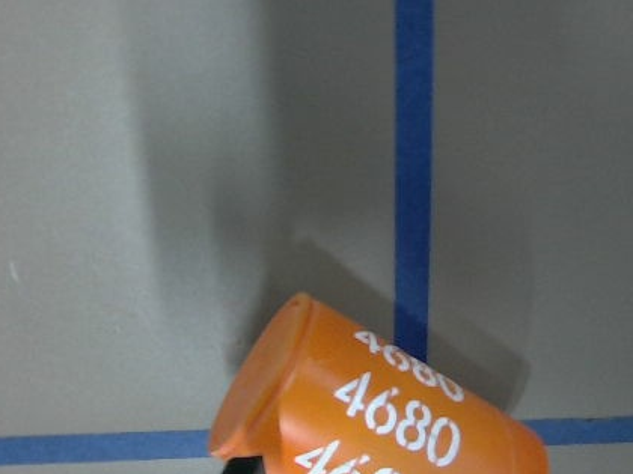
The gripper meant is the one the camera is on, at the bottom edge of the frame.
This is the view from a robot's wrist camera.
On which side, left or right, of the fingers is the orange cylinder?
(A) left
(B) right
(A) left
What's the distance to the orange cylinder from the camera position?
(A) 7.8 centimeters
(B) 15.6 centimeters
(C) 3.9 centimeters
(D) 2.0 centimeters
(B) 15.6 centimeters
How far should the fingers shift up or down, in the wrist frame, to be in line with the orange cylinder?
up by 0.9 centimeters
